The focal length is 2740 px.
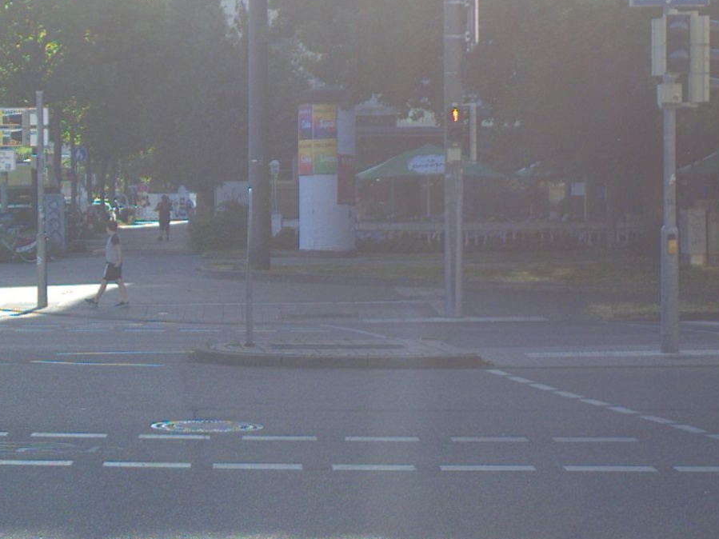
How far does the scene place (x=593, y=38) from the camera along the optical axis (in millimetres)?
44944

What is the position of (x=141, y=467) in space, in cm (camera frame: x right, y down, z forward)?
(-130, 118, 1634)

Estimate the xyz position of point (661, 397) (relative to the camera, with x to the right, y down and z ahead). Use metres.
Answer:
(2.36, 1.00, 21.62)

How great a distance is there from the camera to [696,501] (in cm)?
1504

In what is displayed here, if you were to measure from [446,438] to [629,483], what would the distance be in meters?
2.69

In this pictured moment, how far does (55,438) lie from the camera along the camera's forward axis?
59.2ft

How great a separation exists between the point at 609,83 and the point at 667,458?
31.1 metres

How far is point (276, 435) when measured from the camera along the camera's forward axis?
735 inches

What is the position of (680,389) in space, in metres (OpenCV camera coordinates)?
(2.58, 0.96, 22.24)

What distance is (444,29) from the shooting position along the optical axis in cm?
4552

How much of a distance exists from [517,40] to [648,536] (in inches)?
1474

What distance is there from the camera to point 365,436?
1859cm

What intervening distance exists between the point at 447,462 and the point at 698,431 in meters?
2.71

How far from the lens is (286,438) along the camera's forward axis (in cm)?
1831

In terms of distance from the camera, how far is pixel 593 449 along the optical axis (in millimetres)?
17894

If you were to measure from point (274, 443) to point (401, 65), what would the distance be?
92.6 ft

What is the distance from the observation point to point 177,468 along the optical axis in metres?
16.3
